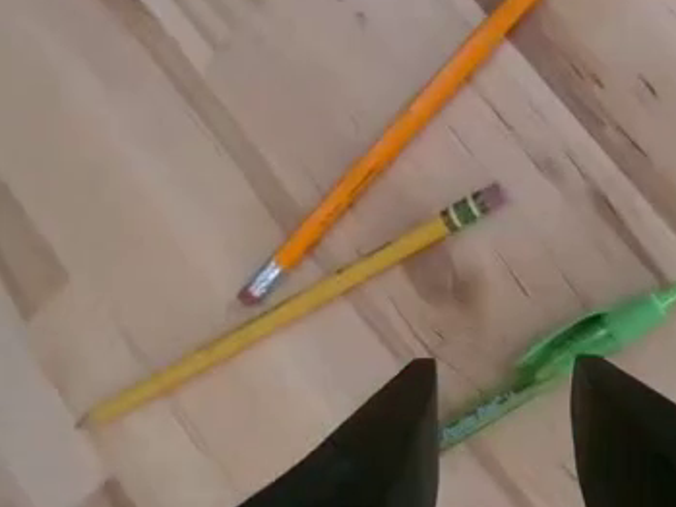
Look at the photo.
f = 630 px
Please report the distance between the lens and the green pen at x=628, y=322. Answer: 0.171 metres
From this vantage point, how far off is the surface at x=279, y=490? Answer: 0.064 metres
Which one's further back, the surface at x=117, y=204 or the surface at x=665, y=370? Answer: the surface at x=117, y=204
